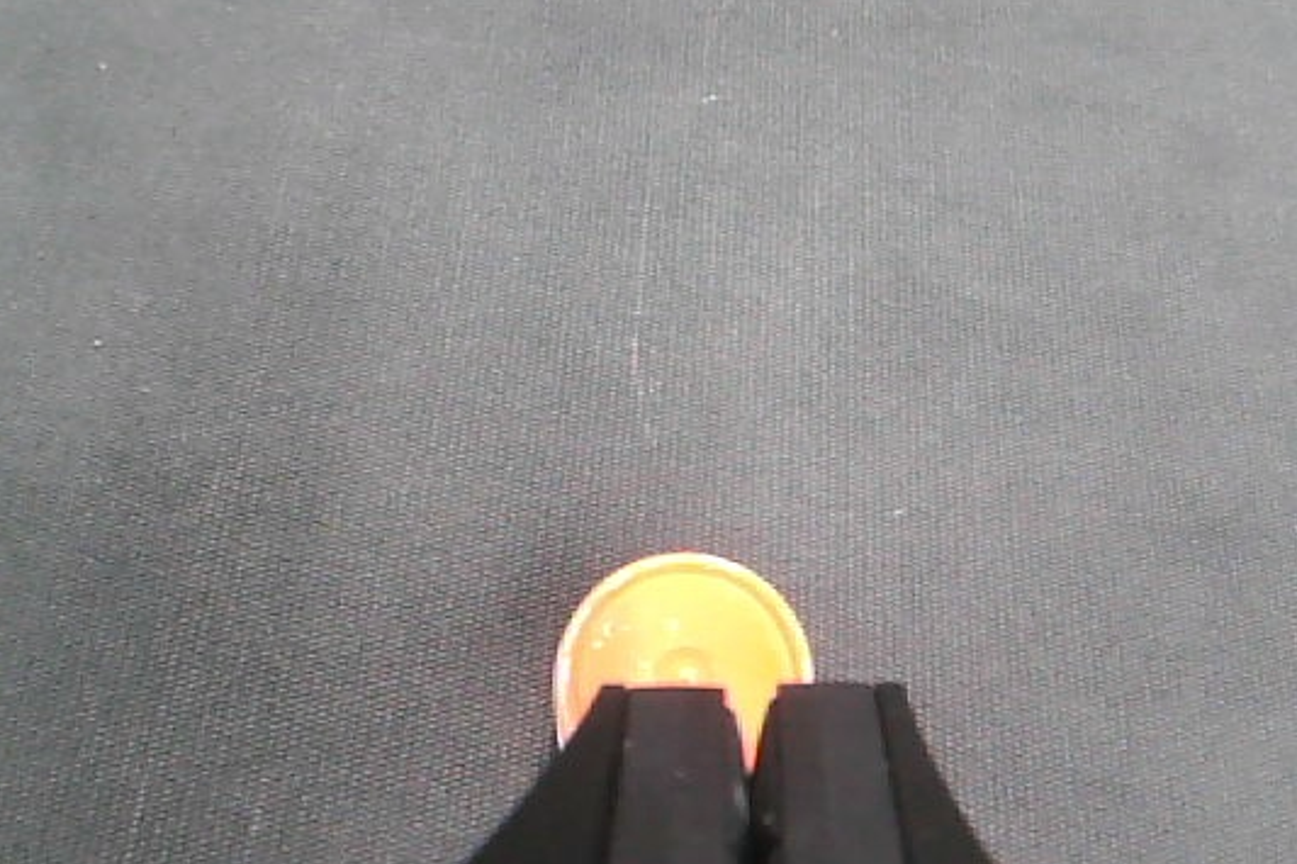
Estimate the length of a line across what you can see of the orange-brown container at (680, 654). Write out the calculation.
Physical size ≈ 4.6 cm
Edges: (561, 641), (813, 670)
Apparent size = √((813 − 561)² + (670 − 641)²) = 254 px
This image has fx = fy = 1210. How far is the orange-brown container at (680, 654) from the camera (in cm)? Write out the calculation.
Depth = focal length × physical size / apparent size = 1210 × 4.6 / 254 = 21.9 cm
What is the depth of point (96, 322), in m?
0.302
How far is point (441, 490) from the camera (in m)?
0.296
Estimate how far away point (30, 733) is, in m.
0.266
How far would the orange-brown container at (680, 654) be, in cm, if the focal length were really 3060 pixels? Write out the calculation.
Depth = focal length × physical size / apparent size = 3060 × 4.6 / 254 = 55.4 cm
